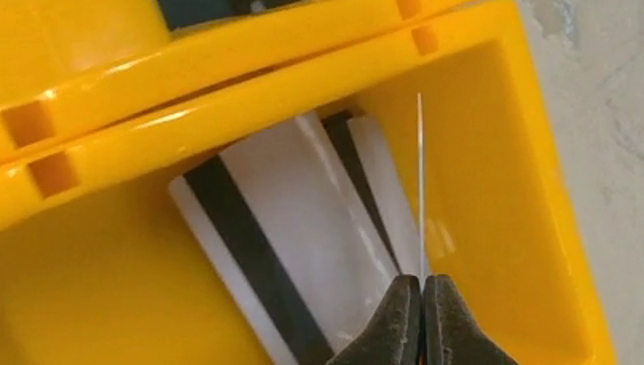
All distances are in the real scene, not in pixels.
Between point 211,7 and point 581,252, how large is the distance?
0.136 m

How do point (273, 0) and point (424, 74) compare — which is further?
point (273, 0)

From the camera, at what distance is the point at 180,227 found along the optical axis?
21.5 centimetres

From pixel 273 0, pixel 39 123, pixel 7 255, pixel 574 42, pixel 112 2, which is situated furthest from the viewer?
pixel 574 42

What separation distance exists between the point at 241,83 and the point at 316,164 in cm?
8.0

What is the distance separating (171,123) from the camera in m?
0.139

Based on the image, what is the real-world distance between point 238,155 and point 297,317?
55 millimetres

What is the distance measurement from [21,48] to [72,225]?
0.161 feet

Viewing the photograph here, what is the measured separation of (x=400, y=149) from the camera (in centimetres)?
23.5

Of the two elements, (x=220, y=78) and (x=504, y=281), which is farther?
(x=504, y=281)

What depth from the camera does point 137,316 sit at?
20.9 centimetres

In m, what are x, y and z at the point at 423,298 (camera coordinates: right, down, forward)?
(0.019, 0.021, 0.126)

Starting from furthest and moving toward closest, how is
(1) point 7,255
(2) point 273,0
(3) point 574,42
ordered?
(3) point 574,42 > (2) point 273,0 > (1) point 7,255

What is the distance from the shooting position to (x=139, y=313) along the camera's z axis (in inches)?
8.24

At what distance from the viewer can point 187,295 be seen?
0.708 ft

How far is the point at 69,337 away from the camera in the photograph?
20.0 cm

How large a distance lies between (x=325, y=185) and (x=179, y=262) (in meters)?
0.051

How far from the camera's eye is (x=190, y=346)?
21.6 cm

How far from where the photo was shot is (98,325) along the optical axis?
204 mm

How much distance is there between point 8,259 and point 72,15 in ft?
0.227

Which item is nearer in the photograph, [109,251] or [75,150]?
[75,150]

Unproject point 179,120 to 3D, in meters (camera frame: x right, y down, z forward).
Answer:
(-0.027, -0.012, 0.140)

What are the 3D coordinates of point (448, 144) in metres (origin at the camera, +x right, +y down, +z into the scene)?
(0.040, -0.012, 0.214)
